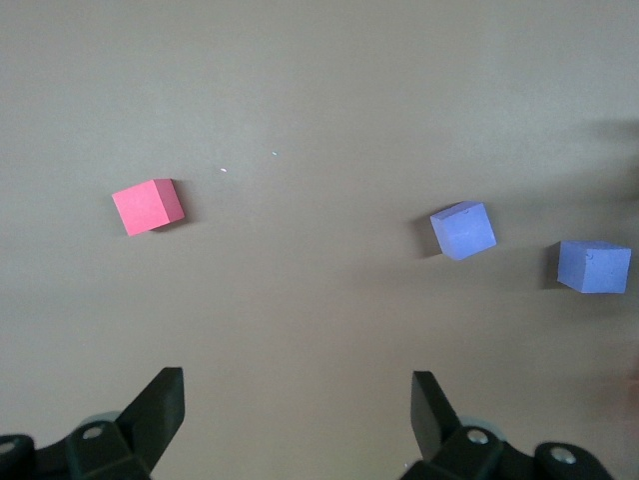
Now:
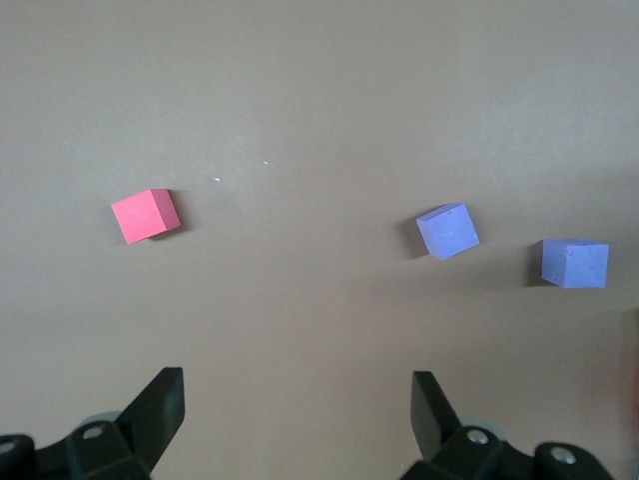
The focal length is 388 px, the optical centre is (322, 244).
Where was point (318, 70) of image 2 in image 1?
[332, 56]
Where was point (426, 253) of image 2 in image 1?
[439, 252]
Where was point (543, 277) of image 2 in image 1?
[559, 280]
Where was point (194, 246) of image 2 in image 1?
[198, 239]
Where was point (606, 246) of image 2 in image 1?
[628, 251]
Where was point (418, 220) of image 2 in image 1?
[433, 218]
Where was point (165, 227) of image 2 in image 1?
[168, 219]
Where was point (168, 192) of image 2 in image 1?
[171, 182]
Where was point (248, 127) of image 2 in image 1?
[256, 115]
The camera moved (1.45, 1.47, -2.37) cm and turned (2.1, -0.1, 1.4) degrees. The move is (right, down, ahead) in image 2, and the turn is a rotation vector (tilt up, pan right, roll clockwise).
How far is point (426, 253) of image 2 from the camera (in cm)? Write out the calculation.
In image 1: (439, 252)
Lens distortion: small
Corrected for the turn = (439, 252) rotated by (-2.1, 0.1, -1.4) degrees = (440, 263)
Disparity in x = 440 − 426 = 14 px
Pixels from centre = 440 − 322 = 118 px
Depth = (focal length × move right − pixels from centre × move ahead) / disparity = (388 × 1.45 − 118 × (-2.37)) / 14 = (562.6 − (-279.66)) / 14 = 842.26 / 14 = 60.2 cm
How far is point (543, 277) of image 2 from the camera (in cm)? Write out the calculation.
In image 1: (559, 280)
Lens distortion: small
Corrected for the turn = (559, 280) rotated by (-2.1, 0.1, -1.4) degrees = (562, 289)
Disparity in x = 562 − 543 = 19 px
Pixels from centre = 562 − 322 = 240 px
Depth = (focal length × move right − pixels from centre × move ahead) / disparity = (388 × 1.45 − 240 × (-2.37)) / 19 = (562.6 − (-568.8)) / 19 = 1131.4 / 19 = 59.5 cm
